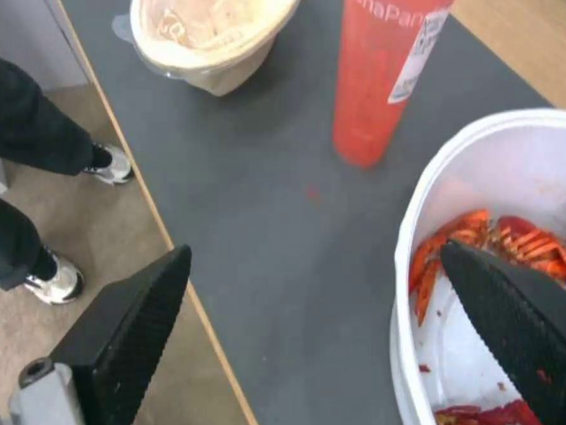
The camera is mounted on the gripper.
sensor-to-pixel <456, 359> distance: 236 mm
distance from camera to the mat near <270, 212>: 288 mm
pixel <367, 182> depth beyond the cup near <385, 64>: 86 mm
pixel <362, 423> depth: 225 mm
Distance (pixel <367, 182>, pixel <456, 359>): 136 mm
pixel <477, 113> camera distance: 333 mm
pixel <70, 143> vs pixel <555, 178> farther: pixel <70, 143>
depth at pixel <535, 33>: 385 mm
